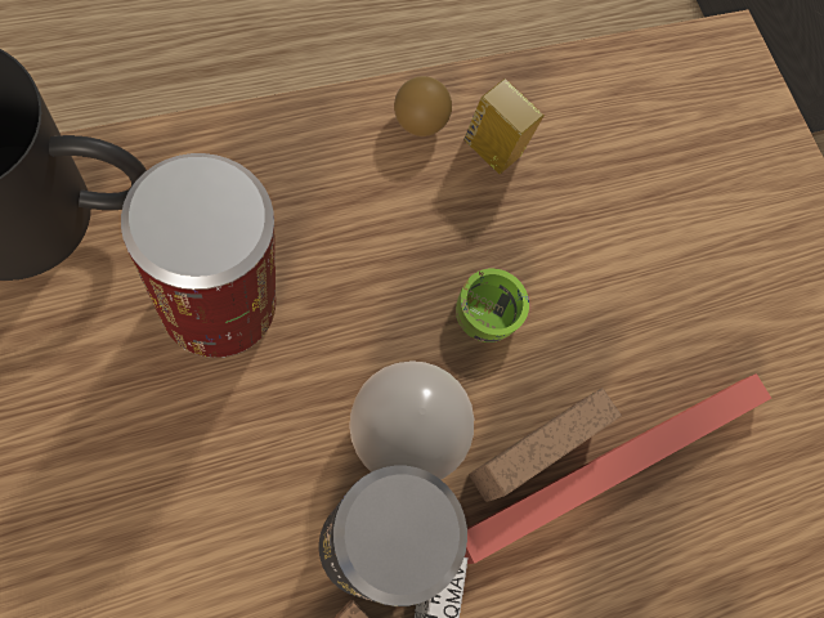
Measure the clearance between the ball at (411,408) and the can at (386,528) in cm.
0.5 cm.
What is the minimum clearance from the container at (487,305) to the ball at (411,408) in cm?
3.9 cm.
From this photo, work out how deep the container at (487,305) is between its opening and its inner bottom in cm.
1.6 cm.
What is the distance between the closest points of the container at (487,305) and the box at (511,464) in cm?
5.5 cm.
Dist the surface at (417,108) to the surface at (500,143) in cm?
5.6 cm.
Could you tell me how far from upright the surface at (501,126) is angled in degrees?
1°.
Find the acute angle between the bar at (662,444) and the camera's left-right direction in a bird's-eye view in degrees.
27°.
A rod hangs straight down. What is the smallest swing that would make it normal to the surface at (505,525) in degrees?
0°.
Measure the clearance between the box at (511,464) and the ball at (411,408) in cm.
1.1 cm.
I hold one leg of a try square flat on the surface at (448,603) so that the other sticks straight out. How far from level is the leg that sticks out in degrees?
90°.
